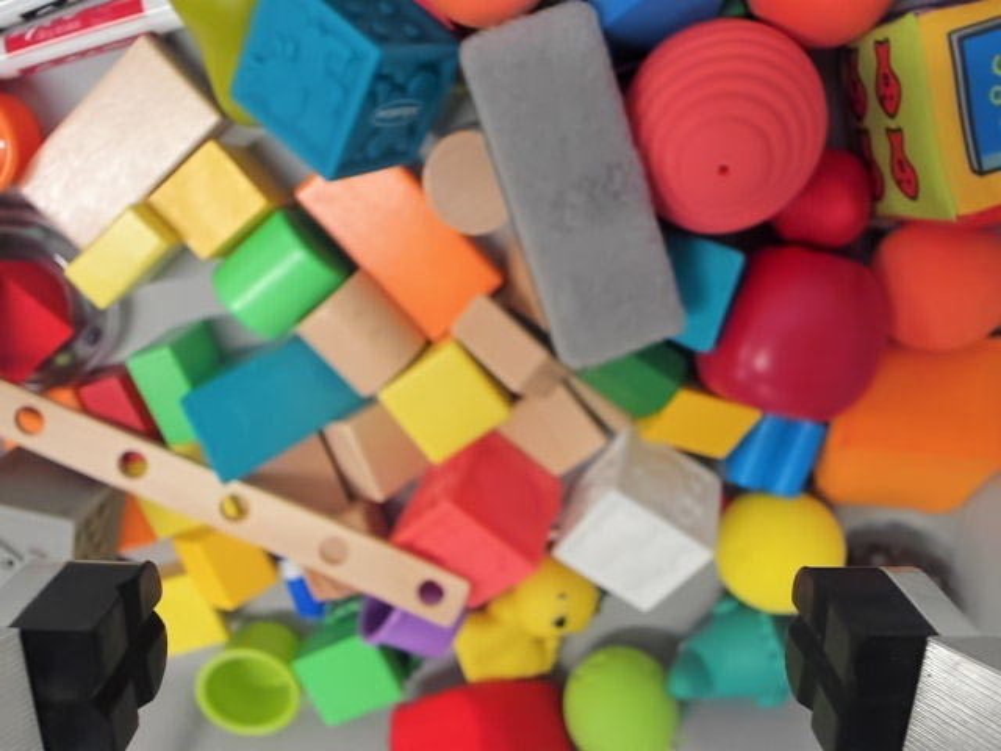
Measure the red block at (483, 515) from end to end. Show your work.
Actual size ≈ 6.6 cm
Endpoints: (441, 566), (531, 460)
Size in the image = √((531 − 441)² + (566 − 460)²) = 139 px
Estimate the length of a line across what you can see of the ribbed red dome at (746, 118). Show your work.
Actual size ≈ 7.2 cm
Endpoints: (641, 153), (822, 93)
Size in the image = √((822 − 641)² + (153 − 93)²) = 191 px
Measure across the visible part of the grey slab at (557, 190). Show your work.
Actual size ≈ 5.2 cm
Endpoints: (507, 206), (640, 165)
Size in the image = √((640 − 507)² + (206 − 165)²) = 139 px
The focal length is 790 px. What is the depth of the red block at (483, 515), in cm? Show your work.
Depth = focal length × actual size ÷ size in the image = 790 × 6.6 ÷ 139 = 37.5 cm
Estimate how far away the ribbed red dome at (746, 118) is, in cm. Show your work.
Depth = focal length × actual size ÷ size in the image = 790 × 7.2 ÷ 191 = 29.8 cm
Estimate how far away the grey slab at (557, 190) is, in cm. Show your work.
Depth = focal length × actual size ÷ size in the image = 790 × 5.2 ÷ 139 = 29.6 cm
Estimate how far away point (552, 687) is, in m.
0.442
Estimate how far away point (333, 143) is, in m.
0.292
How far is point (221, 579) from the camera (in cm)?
39.6
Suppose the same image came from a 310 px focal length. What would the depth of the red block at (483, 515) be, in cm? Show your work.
Depth = focal length × actual size ÷ size in the image = 310 × 6.6 ÷ 139 = 14.7 cm
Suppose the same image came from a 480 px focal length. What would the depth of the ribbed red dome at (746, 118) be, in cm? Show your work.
Depth = focal length × actual size ÷ size in the image = 480 × 7.2 ÷ 191 = 18.1 cm
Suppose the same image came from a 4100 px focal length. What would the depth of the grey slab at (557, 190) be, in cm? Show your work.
Depth = focal length × actual size ÷ size in the image = 4100 × 5.2 ÷ 139 = 153.4 cm
